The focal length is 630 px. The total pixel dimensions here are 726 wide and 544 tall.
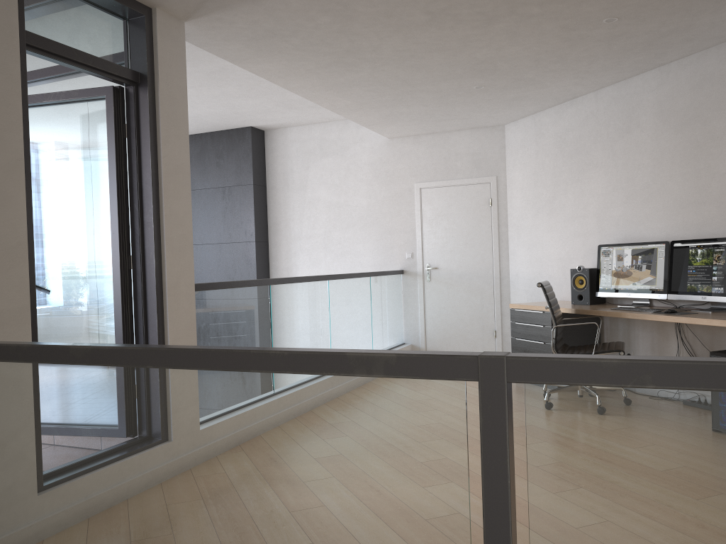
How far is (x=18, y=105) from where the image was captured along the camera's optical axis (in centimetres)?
277

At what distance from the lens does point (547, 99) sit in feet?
19.7

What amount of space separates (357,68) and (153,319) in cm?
252

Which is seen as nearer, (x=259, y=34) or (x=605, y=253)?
(x=259, y=34)

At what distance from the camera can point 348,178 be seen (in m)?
7.86

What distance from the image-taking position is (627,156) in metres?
5.44

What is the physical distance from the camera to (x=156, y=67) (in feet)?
11.9

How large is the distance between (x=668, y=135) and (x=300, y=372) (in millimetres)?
4685

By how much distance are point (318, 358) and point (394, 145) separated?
6.53 metres

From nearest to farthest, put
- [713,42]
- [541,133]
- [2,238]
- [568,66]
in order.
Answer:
[2,238] < [713,42] < [568,66] < [541,133]

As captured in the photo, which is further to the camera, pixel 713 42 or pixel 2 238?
pixel 713 42

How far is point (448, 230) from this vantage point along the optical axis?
7377 mm

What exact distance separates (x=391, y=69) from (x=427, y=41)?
24.6 inches

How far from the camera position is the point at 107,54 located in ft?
11.4

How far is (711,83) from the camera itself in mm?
4666

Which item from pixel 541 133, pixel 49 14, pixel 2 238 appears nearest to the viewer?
pixel 2 238

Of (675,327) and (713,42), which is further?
(675,327)

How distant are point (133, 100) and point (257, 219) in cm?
454

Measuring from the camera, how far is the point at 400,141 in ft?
24.9

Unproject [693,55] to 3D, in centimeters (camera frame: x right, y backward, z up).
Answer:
(252, -480, 165)

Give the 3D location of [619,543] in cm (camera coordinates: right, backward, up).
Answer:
(46, -113, -49)

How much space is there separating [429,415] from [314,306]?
427 cm

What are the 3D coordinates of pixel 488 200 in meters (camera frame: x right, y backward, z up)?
(1.44, -7.18, 0.81)
